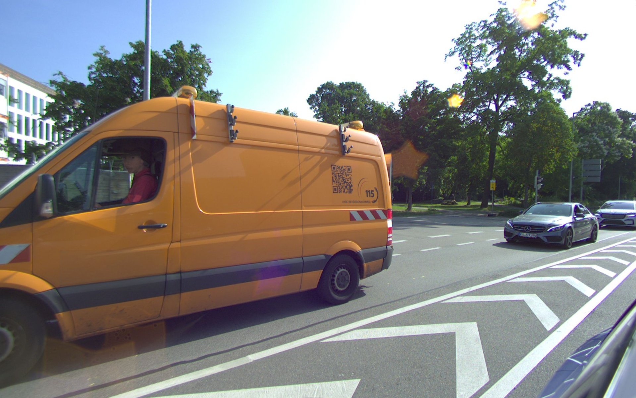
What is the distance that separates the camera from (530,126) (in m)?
27.8

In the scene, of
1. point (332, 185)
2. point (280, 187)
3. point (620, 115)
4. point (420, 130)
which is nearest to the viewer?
point (280, 187)

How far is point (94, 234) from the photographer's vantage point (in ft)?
9.65

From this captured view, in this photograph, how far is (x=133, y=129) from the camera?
3.24 metres

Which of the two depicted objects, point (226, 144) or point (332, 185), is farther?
point (332, 185)

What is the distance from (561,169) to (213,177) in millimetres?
37448

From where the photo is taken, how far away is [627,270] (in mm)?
6910

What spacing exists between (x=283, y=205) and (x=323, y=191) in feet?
2.21

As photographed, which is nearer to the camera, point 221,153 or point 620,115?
point 221,153

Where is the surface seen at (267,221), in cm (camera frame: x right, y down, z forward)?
(-56, 30, 398)

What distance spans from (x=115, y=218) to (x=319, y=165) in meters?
2.53

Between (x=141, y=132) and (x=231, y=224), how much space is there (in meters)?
1.29

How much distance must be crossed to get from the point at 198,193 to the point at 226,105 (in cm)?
109

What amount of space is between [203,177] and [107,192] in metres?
0.95

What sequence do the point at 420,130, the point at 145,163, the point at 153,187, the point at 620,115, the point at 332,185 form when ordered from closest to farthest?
the point at 153,187
the point at 145,163
the point at 332,185
the point at 420,130
the point at 620,115

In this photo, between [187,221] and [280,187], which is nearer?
[187,221]

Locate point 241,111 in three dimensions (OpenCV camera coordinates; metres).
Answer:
(-0.87, -0.97, 3.97)

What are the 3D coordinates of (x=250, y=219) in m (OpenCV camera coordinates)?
(-0.74, 0.27, 3.85)

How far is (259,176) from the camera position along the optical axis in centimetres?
399

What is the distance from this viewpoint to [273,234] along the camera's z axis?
4.00 metres

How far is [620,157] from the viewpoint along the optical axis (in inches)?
1356

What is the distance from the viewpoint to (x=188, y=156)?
3506 mm

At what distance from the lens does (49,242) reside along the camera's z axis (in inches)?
107
